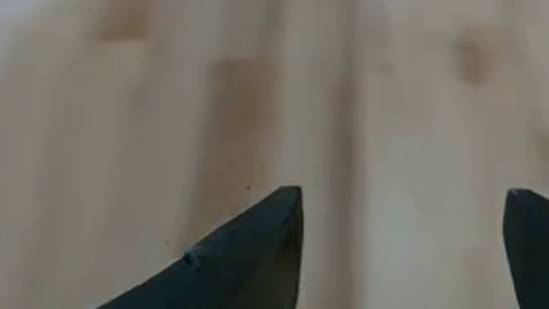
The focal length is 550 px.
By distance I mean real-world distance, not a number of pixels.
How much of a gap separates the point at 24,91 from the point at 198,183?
0.130 meters

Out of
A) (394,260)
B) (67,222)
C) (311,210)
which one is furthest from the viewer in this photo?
(67,222)

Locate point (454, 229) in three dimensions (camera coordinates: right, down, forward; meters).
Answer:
(0.086, 0.036, 0.256)

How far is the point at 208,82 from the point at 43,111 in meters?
0.095

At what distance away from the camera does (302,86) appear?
313 mm

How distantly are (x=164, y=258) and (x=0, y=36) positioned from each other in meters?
0.198

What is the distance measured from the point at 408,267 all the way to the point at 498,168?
0.069 m

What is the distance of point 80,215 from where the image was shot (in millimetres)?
299

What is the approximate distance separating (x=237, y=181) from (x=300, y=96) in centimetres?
6.0

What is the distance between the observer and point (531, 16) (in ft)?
1.010

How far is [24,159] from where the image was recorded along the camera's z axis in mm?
322

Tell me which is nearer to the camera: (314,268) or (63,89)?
(314,268)

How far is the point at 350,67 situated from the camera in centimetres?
31.4

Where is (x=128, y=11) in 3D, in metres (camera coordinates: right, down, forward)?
(-0.092, -0.092, 0.367)

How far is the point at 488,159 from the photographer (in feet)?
0.883

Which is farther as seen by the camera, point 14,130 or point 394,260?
point 14,130

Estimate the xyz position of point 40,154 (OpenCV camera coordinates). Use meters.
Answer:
(-0.125, -0.001, 0.323)

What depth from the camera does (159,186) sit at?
29.8 cm

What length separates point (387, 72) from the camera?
307mm

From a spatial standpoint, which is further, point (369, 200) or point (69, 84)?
point (69, 84)

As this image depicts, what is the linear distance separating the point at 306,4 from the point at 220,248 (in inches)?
11.26

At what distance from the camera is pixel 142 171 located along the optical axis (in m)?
0.305

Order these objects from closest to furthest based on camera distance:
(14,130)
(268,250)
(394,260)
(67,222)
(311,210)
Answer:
(268,250) → (394,260) → (311,210) → (67,222) → (14,130)
